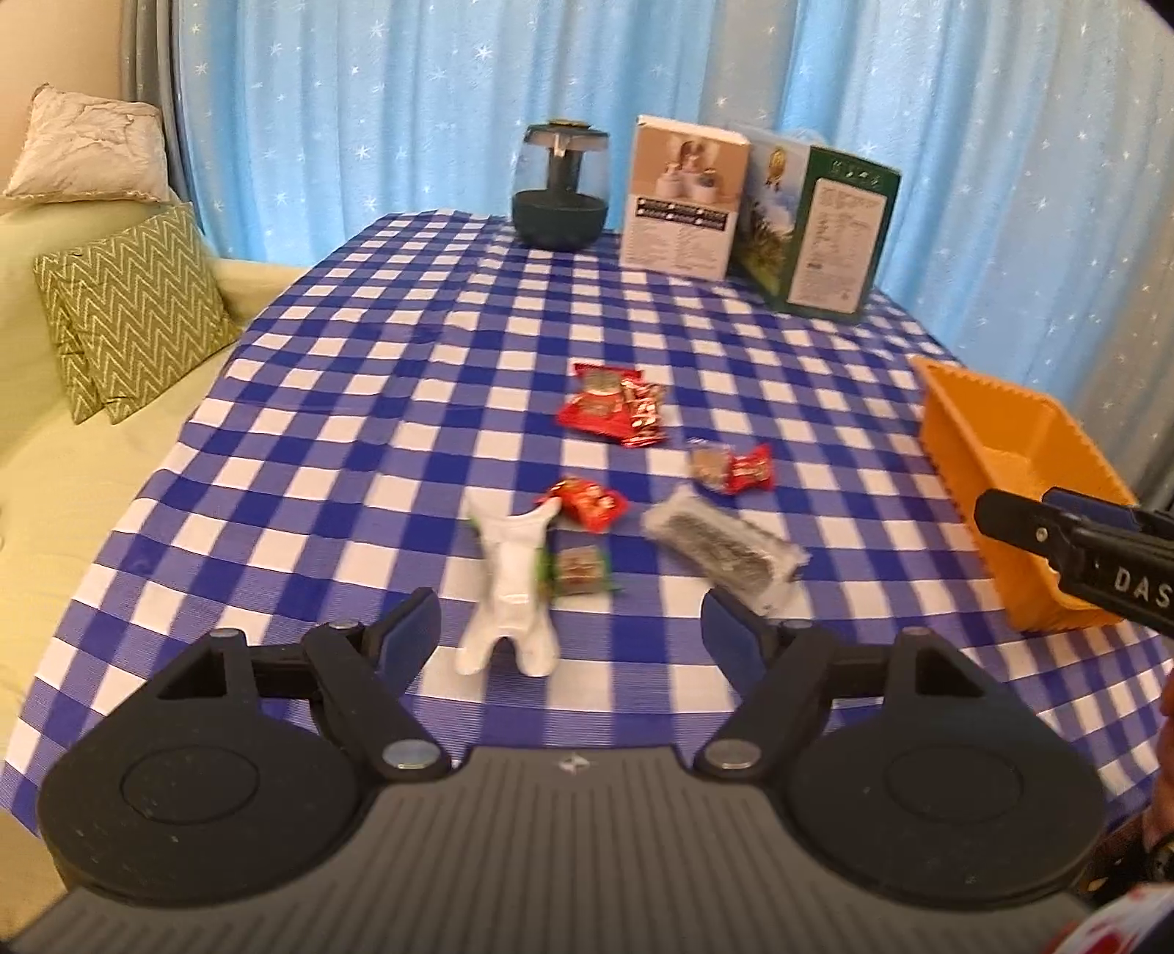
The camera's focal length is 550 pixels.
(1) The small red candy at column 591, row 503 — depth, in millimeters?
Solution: 297 millimeters.
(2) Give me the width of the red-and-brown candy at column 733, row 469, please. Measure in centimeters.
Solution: 3 centimeters.
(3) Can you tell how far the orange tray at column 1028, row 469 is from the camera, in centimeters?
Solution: 41 centimeters.
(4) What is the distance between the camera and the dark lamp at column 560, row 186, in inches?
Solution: 25 inches.
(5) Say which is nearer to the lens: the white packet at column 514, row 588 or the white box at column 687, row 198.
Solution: The white packet.
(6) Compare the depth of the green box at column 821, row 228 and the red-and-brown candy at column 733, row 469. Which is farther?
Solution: The green box.
